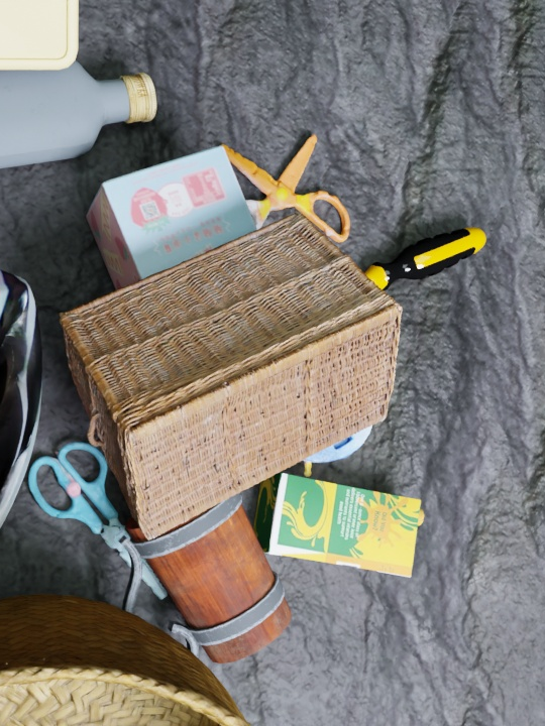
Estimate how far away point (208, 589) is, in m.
0.60
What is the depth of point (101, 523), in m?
0.65
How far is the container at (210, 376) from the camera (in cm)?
59.4
